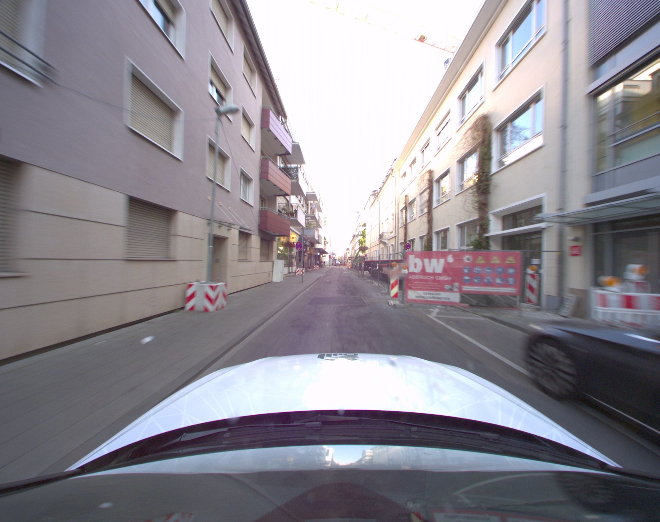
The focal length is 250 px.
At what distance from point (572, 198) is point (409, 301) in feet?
18.9

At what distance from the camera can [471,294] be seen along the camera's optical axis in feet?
26.1

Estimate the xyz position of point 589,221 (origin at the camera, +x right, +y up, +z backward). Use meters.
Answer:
(7.08, 1.03, -6.87)

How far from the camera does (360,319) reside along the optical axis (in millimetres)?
6958

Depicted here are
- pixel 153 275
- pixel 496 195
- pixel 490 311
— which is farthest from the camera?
pixel 496 195

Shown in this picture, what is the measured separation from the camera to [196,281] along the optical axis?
7529mm

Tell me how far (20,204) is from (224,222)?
19.8 feet

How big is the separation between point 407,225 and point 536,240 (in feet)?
56.7

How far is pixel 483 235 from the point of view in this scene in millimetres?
11861

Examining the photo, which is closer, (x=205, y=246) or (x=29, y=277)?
(x=29, y=277)

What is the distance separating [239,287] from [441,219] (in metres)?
14.0

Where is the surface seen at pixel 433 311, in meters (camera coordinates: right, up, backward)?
(3.33, -1.73, -8.35)

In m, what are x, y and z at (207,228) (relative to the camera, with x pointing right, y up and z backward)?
(-3.79, 0.91, -7.38)

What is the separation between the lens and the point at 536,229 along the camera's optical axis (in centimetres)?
902

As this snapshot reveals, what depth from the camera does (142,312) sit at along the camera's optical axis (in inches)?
222

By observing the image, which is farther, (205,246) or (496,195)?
(496,195)

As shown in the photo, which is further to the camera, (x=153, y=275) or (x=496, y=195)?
(x=496, y=195)

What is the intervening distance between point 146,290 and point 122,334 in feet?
3.62

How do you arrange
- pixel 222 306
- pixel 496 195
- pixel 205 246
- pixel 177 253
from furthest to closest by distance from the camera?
1. pixel 496 195
2. pixel 205 246
3. pixel 222 306
4. pixel 177 253

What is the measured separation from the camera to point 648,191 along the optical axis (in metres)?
5.76

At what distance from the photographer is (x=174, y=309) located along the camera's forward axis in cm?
677

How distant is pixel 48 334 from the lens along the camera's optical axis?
381cm

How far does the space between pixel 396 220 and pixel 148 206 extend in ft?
91.7
